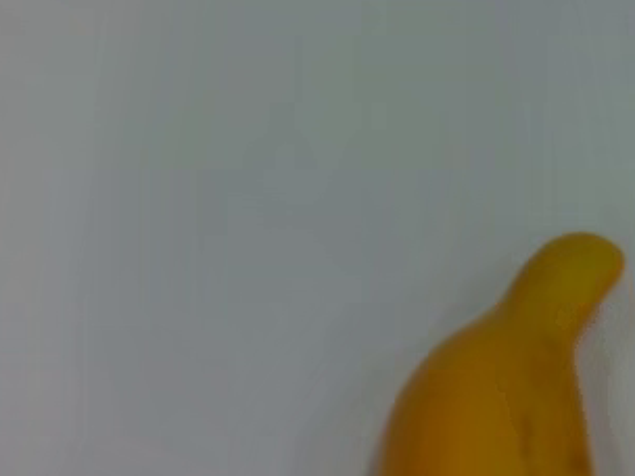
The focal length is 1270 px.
In camera coordinates, the point at <464, 305> has a depth of 26.7 centimetres.
The camera's distance to the point at <554, 134> is greater than its distance to the point at <90, 449> by 4.0 centimetres.
From the lens, the point at <69, 374> is about 25.5 centimetres away.
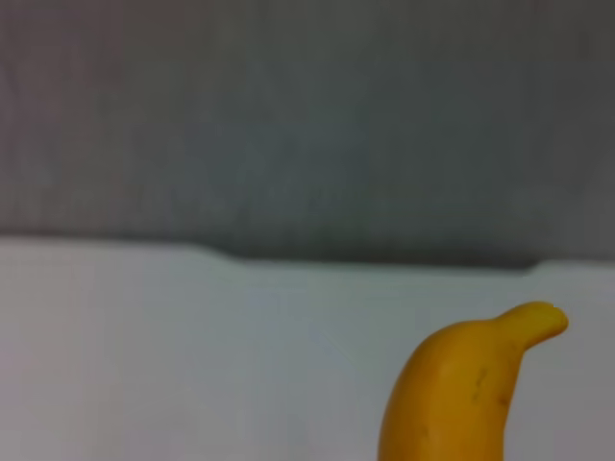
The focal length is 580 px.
In camera coordinates, the point at <84, 116> has a depth of 46.6 centimetres.
From the lens, the point at <221, 101> is about 47.2 centimetres away.
